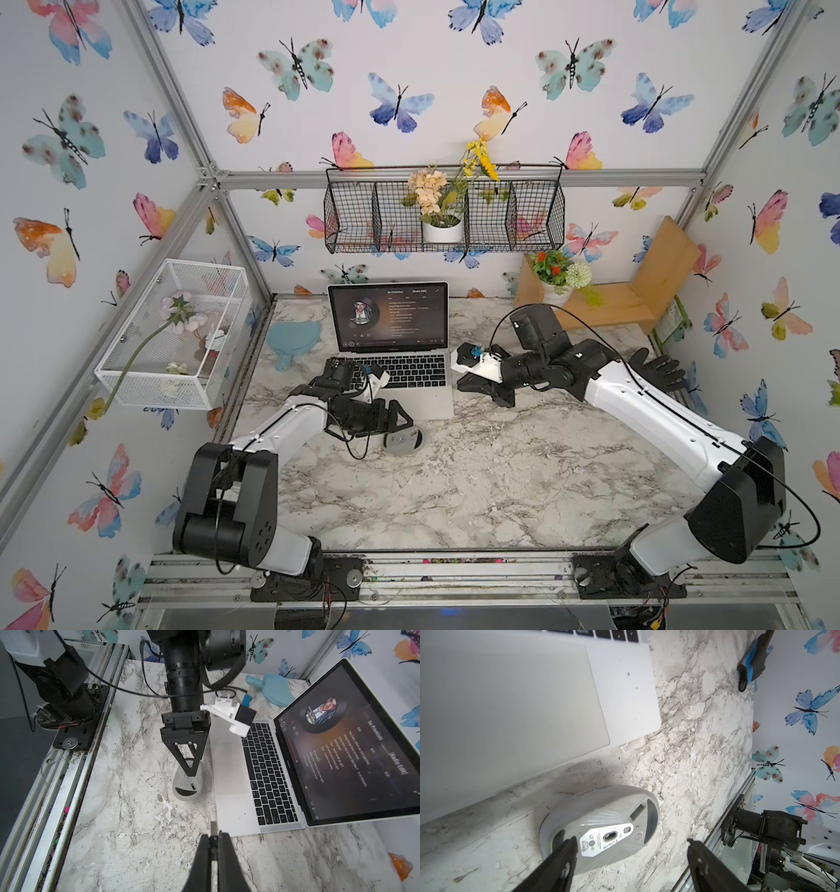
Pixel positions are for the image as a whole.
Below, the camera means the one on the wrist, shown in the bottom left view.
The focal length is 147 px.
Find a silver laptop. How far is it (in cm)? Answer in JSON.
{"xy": [229, 775], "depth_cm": 36.9}
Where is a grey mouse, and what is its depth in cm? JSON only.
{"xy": [187, 789], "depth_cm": 26.4}
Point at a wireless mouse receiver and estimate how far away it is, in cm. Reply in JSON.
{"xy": [214, 827], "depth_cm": 10.6}
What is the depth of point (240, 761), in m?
0.391
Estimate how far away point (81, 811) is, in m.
0.296
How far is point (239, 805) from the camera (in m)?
0.339
